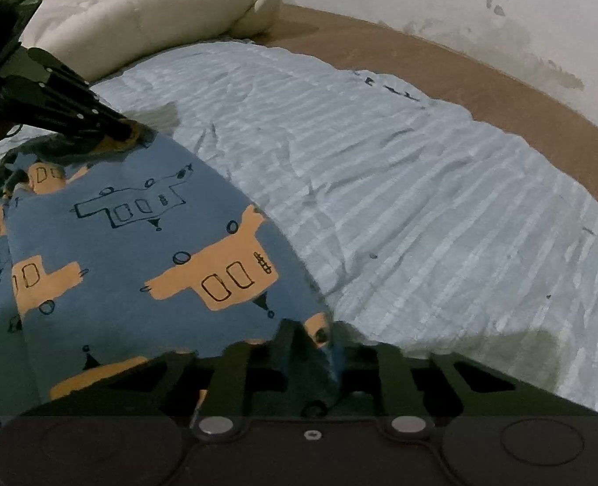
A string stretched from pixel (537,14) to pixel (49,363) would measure 128.0 cm.
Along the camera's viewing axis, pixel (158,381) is 7.5 cm out.
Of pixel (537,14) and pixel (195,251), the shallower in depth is pixel (195,251).
